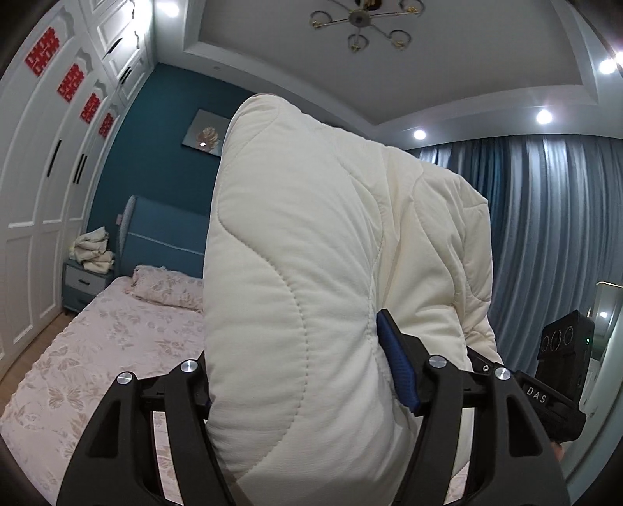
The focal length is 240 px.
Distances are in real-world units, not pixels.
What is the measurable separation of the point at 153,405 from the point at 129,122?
2468mm

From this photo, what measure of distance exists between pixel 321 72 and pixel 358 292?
7.262 ft

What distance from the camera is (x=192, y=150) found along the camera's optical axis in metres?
1.80

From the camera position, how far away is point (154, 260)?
1540 millimetres

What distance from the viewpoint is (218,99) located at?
1830 millimetres

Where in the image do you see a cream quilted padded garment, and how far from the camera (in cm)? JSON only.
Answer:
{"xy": [311, 272], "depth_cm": 8.0}

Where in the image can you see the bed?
(97, 350)

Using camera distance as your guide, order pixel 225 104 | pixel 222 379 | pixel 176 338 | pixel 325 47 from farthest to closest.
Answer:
pixel 225 104 → pixel 325 47 → pixel 176 338 → pixel 222 379

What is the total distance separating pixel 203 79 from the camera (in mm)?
1716

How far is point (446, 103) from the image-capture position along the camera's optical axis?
4.717ft

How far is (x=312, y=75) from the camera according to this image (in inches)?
67.14

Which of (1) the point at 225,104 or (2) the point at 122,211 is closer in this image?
(2) the point at 122,211

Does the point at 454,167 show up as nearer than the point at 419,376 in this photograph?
No

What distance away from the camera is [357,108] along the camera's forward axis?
2028 millimetres

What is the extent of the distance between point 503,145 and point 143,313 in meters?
2.68

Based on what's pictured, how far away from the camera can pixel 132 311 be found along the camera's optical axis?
3.362 ft

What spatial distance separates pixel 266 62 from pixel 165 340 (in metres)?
2.27

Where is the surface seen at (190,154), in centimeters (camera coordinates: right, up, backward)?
(-106.8, 86.0, -178.7)

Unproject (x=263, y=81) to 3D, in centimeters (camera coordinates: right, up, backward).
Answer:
(-43.7, 156.0, -175.3)
